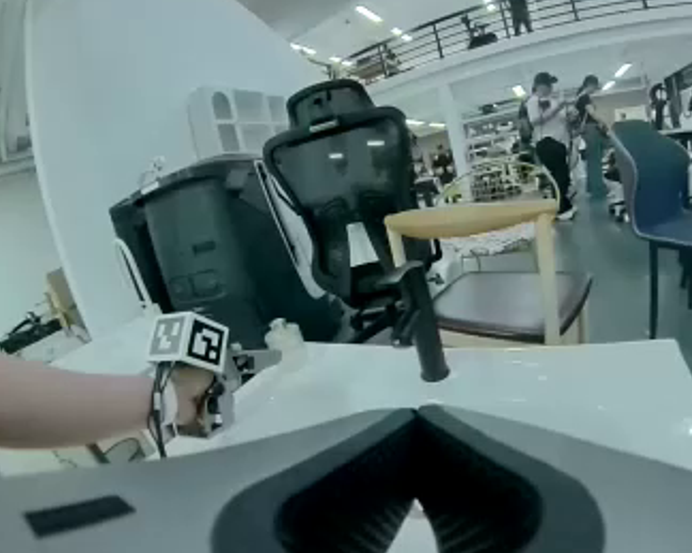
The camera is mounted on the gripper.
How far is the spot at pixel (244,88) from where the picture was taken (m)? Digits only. 2.907
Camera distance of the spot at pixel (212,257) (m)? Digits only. 1.331
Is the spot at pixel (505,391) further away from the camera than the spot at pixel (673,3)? no
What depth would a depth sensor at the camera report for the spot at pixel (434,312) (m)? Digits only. 0.431
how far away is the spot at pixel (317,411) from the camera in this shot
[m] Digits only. 0.485
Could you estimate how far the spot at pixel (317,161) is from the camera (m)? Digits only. 1.105
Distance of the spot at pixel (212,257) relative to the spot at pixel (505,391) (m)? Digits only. 1.238
